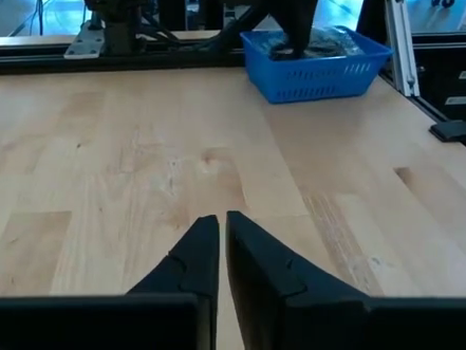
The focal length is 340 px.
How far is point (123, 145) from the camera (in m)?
0.34
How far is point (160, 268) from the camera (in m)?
0.07
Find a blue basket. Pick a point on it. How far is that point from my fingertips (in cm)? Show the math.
Where the fingertips would meet: at (218, 223), depth ~ 11.0 cm
Blue basket: at (337, 76), depth ~ 39.9 cm
Forward = object depth - fingertip depth = 39.9 - 11.0 = 28.9 cm
Right of the fingertips ~ 16.7 cm
Down from the fingertips ~ -12.1 cm
Distance = sqrt(forward**2 + right**2 + down**2) = sqrt(28.9**2 + 16.7**2 + (-12.1)**2) = 35.5 cm
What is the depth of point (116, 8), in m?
0.46
